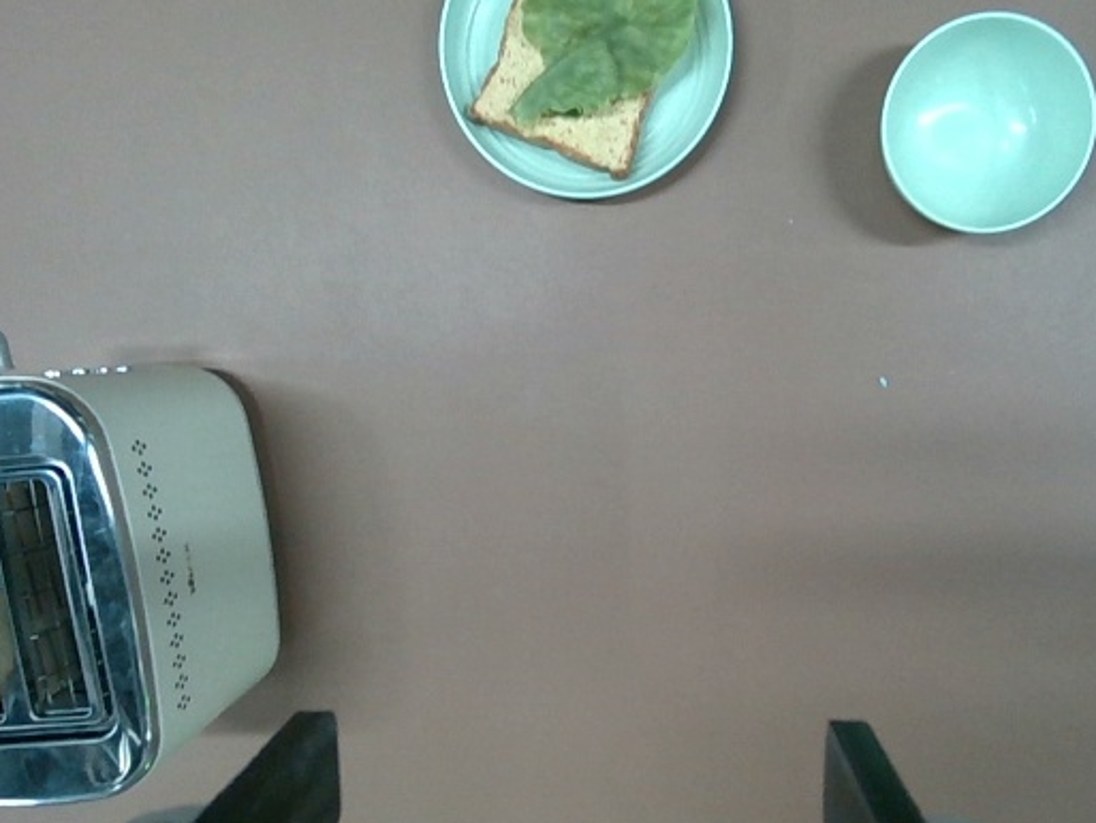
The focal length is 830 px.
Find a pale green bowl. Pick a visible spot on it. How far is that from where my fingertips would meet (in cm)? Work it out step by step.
Where the fingertips would meet: pixel (582, 765), depth: about 16.4 cm
Pale green bowl: pixel (992, 105), depth: about 56.1 cm
Forward = object depth - fingertip depth = 56.1 - 16.4 = 39.7 cm
Right of the fingertips: about 25.4 cm
Down from the fingertips: about -29.8 cm
Total distance = sqrt(forward^2 + right^2 + down^2) = sqrt(39.7^2 + 25.4^2 + (-29.8)^2) = 55.8 cm
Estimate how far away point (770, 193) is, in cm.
58.4
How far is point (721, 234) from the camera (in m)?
0.590
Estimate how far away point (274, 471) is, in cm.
63.2
